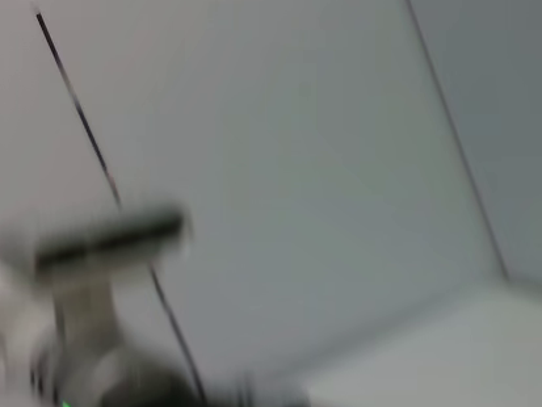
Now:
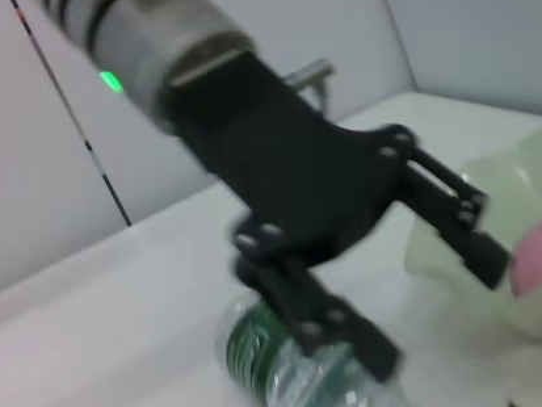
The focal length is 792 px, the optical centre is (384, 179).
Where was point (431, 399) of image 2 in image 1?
out of view
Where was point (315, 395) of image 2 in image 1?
out of view
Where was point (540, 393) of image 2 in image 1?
out of view
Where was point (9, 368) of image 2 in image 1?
out of view
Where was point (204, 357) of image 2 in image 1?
out of view
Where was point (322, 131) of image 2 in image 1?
moved
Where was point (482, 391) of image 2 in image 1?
out of view
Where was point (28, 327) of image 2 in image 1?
out of view
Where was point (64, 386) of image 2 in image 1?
out of view
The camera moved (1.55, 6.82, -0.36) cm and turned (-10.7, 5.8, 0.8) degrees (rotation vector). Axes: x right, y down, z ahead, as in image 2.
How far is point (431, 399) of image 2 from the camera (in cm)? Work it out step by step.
Same point in image 1: out of view, so can't triangulate
Depth by eye ≈ 43.0 cm
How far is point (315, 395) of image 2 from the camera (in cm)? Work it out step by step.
Same point in image 1: out of view, so can't triangulate
Depth by eye ≈ 38.6 cm
